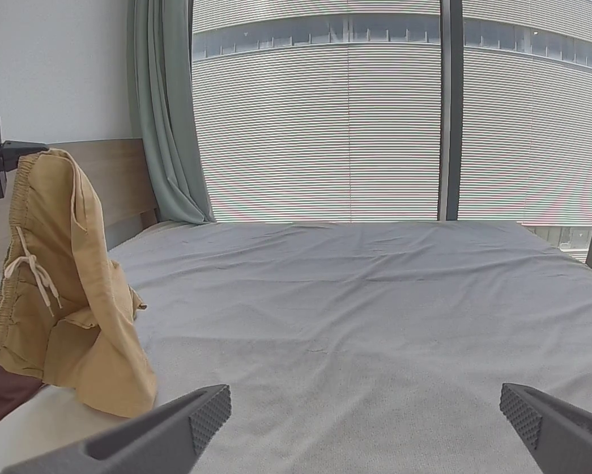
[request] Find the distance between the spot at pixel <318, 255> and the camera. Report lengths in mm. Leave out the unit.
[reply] 1020
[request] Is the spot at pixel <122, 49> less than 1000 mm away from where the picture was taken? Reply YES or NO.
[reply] NO.
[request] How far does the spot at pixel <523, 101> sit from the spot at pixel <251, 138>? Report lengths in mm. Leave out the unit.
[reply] 1439
